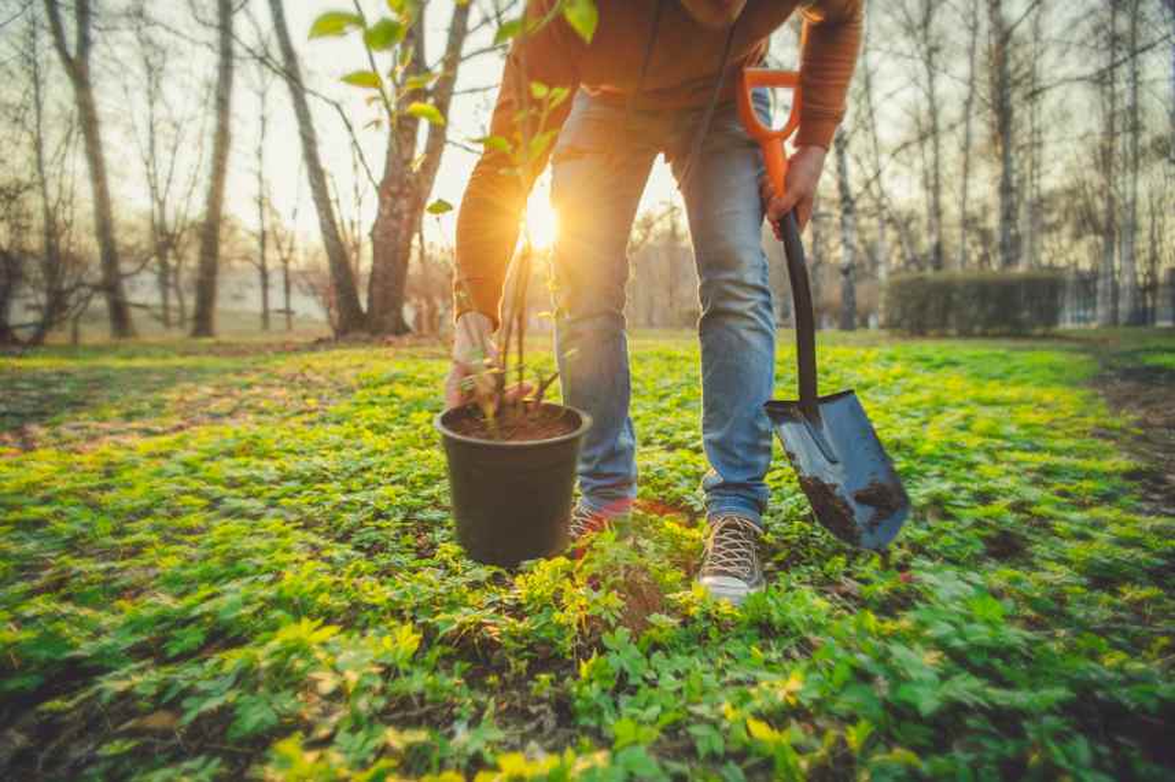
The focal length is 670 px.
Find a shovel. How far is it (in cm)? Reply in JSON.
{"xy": [836, 417], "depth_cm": 131.4}
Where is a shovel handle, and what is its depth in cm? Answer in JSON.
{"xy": [789, 218], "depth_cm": 136.4}
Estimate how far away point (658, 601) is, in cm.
114.1
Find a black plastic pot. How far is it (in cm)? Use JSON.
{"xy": [511, 490], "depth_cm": 109.9}
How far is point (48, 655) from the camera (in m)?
1.00
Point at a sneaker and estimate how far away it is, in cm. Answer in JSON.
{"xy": [732, 559], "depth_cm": 120.3}
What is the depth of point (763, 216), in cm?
139.7
